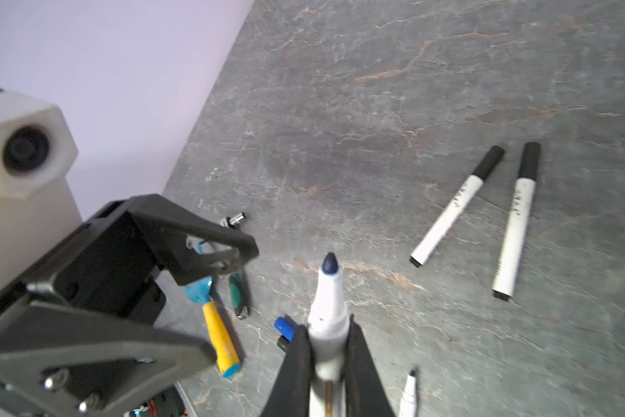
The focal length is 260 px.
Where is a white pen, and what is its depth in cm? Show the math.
Location: (504, 282)
Endpoints: (500, 298), (536, 142)
Size in the image = sqrt((536 - 500)^2 + (298 - 142)^2) = 160 px
Real size: about 13.6 cm
Distance from the camera = focal length * real size / size in the image = 260 * 13.6 / 160 = 22.1 cm
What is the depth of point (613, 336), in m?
0.191
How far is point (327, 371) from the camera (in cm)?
8.1
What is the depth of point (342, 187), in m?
0.353
